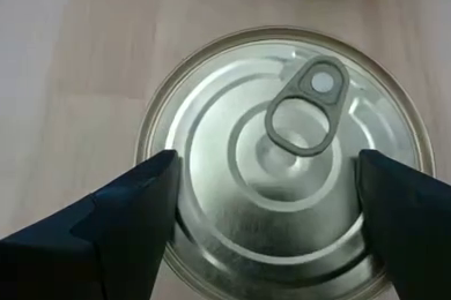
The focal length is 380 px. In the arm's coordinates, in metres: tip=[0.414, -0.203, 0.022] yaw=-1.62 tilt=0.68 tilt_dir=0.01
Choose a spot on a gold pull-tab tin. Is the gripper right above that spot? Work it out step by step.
Gold pull-tab tin: at (289, 165)
Where the gripper would land: (258, 170)
Gap right in the image ≈ 0.009 m
Gap up in the image ≈ 0.000 m
Image right, in the arm's axes = (cos(yaw), sin(yaw)) = (cos(-1.62), sin(-1.62)) = (-0.049, -0.999)
Image up, in the arm's axes = (-sin(yaw), cos(yaw)) = (0.999, -0.049)
Move = gap right × image right + gap up × image up = 0.009 × (-0.049, -0.999) + 0.000 × (0.999, -0.049) = (0.000, -0.009) m
Target = tip + move = (0.414, -0.203) + (0.000, -0.009) = (0.414, -0.212) m
Length of the move = √(0.000² + (-0.009)²) = 0.009 m
Lined up (within 0.02 m)? 0.009 < 0.02, so yes
